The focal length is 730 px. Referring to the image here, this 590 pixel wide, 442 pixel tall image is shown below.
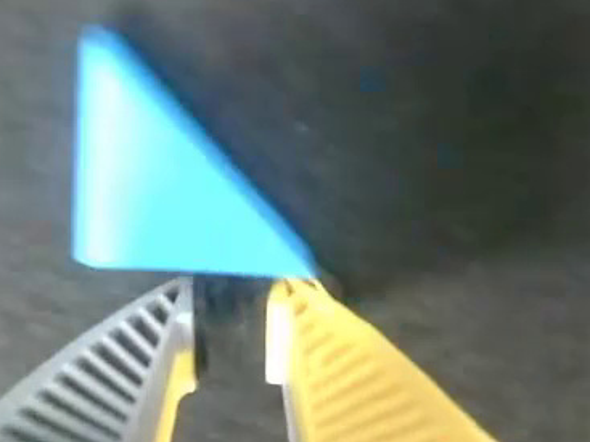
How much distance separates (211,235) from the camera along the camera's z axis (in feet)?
0.356

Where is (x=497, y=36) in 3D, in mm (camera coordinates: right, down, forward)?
(25, -23, 94)

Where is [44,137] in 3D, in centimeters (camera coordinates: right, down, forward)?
(-3.4, -1.1, 9.7)

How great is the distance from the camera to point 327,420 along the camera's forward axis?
93 mm

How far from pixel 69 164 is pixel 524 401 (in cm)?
8.5

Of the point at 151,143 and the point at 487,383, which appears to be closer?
the point at 151,143

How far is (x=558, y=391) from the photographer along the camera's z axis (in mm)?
129

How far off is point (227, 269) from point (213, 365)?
0.018 meters

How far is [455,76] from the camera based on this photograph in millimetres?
96

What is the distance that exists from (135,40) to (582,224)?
0.226 ft

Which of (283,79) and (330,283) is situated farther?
(330,283)

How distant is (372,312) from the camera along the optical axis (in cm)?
11.8

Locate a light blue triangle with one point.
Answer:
[155,187]

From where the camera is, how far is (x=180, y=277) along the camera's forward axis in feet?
0.376

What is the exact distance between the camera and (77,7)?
8.8 cm

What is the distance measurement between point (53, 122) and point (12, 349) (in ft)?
0.133

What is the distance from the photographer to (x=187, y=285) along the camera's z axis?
0.366 ft
